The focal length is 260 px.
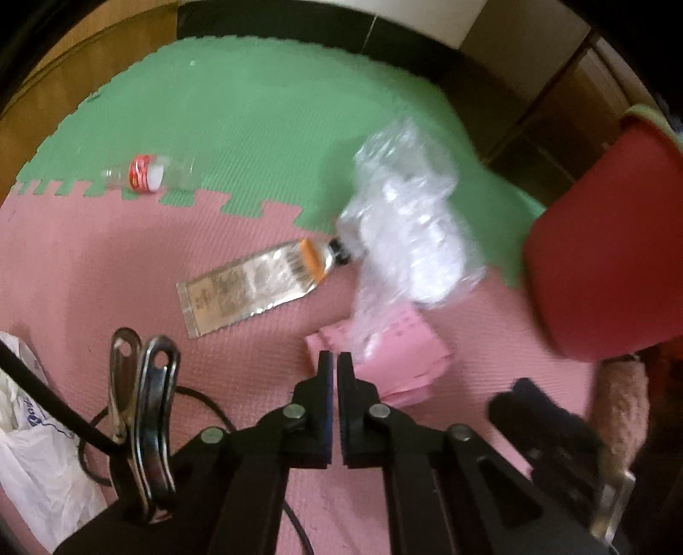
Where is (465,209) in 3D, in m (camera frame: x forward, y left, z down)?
(0.266, -0.158, -0.096)

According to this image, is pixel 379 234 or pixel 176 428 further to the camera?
pixel 379 234

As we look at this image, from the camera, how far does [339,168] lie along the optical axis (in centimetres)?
23.4

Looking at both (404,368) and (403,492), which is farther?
(404,368)

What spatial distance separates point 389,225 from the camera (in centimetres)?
17.5

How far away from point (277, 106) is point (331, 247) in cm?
21.7

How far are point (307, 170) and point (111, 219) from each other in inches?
7.26

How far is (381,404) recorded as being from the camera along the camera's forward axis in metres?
0.082

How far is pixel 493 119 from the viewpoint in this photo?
0.287 meters

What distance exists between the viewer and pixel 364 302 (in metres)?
0.163

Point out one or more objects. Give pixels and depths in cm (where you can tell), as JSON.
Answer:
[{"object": "white plastic bag", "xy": [34, 461]}, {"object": "red bin", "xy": [606, 256]}, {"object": "folded pink paper", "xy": [406, 363], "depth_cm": 14.9}, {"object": "flattened metallic tube", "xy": [256, 282], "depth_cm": 17.2}, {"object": "red label", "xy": [147, 173], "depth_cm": 16.8}, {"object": "clear crumpled plastic bag", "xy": [406, 222]}]

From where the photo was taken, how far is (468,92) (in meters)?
0.346

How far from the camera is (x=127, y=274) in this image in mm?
148

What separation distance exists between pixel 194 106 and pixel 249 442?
34.6 centimetres

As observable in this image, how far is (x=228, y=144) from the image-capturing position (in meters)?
0.214

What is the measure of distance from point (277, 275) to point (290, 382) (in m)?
0.072

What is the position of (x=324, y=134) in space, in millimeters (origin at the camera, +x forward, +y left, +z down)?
(251, 6, -173)

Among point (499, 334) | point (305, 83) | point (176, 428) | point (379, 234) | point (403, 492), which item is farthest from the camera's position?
point (305, 83)
